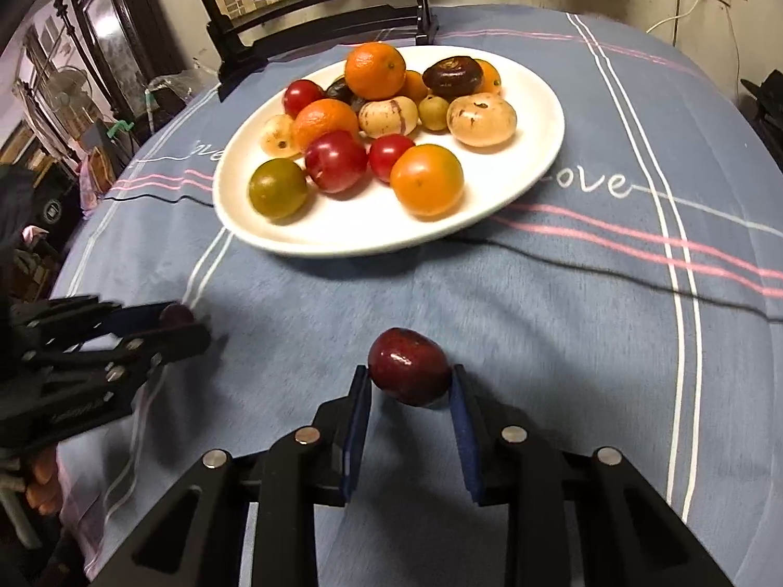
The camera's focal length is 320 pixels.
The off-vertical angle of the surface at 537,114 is 47 deg.
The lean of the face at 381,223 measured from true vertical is 88 deg.
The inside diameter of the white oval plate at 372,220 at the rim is 231 mm.
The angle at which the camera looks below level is 58 deg.
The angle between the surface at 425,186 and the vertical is 36 deg.
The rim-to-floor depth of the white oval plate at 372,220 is 29 mm.
